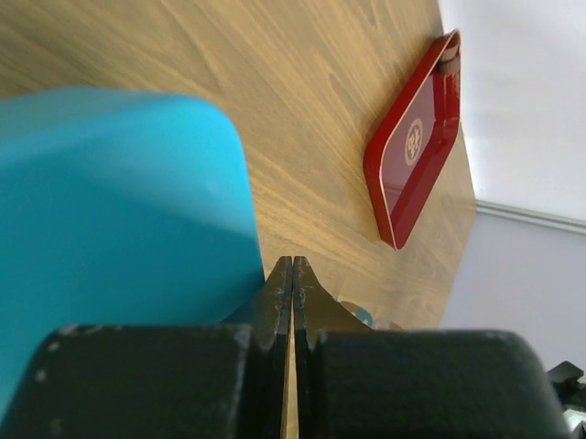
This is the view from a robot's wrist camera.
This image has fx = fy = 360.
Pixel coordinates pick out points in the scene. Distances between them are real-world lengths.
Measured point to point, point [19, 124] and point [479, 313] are 1075 millimetres apart.
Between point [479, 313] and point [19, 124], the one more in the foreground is point [19, 124].
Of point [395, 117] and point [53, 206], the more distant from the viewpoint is point [395, 117].
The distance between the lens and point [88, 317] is 85 millimetres.
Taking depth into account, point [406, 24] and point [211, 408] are 393 millimetres apart.
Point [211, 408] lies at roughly 30 millimetres from the camera.
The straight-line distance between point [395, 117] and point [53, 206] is 320 millimetres.
